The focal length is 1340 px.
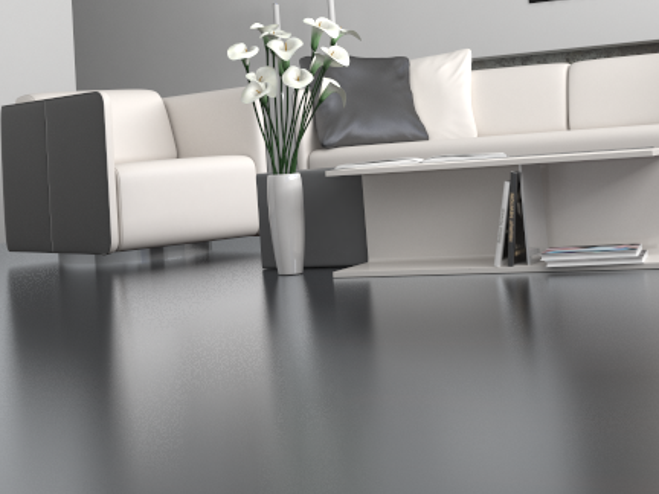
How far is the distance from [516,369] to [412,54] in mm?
6324

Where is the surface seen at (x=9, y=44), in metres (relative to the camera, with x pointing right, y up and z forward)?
(-1.78, 1.11, 7.38)

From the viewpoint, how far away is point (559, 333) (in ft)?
8.79

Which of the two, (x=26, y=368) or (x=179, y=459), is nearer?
(x=179, y=459)

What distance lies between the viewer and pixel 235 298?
3721mm

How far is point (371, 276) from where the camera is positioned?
4.05 meters

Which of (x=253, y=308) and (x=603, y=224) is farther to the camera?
(x=603, y=224)

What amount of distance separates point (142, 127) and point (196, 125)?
0.24 meters

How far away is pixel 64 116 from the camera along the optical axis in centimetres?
524

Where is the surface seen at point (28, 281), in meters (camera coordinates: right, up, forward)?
(-1.05, -0.12, 4.74)

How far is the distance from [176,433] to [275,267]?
2561 millimetres

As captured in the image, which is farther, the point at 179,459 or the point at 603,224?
the point at 603,224

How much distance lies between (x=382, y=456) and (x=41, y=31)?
6.31 meters

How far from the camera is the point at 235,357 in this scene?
104 inches

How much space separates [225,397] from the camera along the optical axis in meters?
2.24

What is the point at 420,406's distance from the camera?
205cm

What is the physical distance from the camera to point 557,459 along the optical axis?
5.50ft

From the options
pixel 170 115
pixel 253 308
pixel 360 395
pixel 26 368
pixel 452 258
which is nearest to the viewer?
pixel 360 395

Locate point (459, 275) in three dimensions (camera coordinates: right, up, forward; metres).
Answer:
(0.37, -0.07, 3.91)

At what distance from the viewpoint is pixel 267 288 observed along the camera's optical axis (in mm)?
3906

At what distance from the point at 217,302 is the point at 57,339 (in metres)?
0.62

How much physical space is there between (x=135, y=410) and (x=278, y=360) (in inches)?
18.1

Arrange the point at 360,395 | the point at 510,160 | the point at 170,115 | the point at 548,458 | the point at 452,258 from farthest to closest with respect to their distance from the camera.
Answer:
the point at 170,115
the point at 452,258
the point at 510,160
the point at 360,395
the point at 548,458
